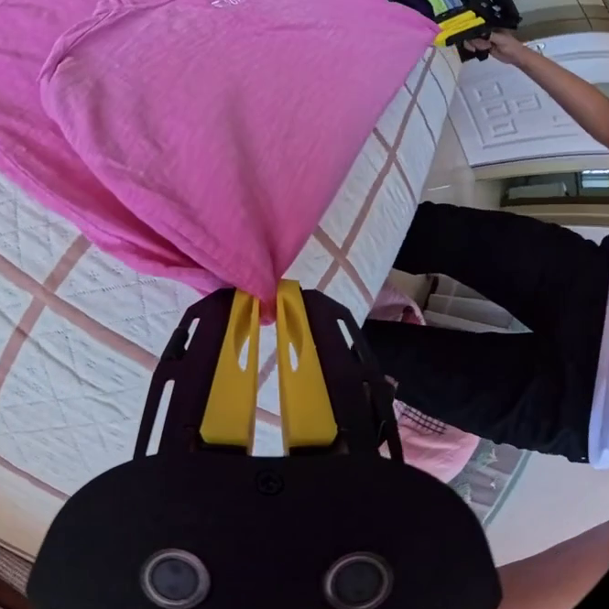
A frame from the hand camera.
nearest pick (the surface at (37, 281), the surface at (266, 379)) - The surface at (37, 281).
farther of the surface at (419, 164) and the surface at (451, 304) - The surface at (451, 304).
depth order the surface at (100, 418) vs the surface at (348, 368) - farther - The surface at (100, 418).
